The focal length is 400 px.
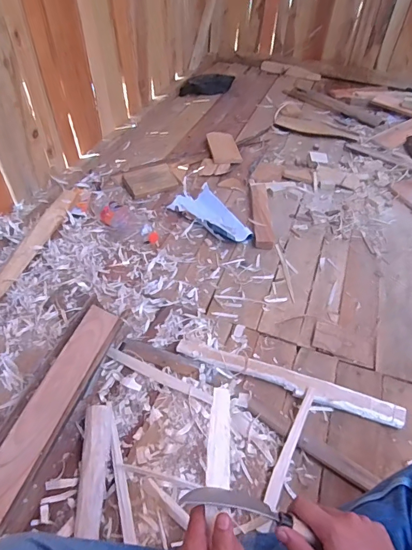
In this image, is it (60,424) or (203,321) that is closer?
(60,424)

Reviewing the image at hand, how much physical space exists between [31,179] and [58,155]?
0.123m

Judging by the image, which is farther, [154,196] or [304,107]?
[304,107]

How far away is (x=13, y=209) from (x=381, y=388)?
97.6cm

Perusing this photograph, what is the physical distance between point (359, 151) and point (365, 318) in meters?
0.787

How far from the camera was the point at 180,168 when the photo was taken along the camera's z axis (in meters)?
1.308

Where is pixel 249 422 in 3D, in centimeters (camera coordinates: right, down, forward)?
(7.8, 26.5, 72.7)

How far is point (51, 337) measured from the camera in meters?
0.827

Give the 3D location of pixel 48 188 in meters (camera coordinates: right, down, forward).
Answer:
(-0.449, -0.247, 1.154)

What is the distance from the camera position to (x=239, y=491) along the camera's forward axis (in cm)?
65.5

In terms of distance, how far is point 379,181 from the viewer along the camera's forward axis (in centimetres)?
132.5

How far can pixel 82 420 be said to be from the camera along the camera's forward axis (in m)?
0.711

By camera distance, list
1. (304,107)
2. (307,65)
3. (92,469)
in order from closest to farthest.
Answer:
1. (92,469)
2. (304,107)
3. (307,65)

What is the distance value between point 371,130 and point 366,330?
104.0 centimetres

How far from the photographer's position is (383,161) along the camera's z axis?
1415 mm

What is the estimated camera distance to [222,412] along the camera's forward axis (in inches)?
18.44

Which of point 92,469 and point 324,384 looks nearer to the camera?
point 92,469

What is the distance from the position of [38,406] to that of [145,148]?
99.7 centimetres

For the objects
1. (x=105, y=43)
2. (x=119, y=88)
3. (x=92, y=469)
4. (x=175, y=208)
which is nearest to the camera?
(x=92, y=469)

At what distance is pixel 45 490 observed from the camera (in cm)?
63.5

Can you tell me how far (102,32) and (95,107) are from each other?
22.2 centimetres

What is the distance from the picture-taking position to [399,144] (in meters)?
1.494

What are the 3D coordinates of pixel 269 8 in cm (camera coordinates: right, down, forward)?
(31.5, -131.6, 199.6)
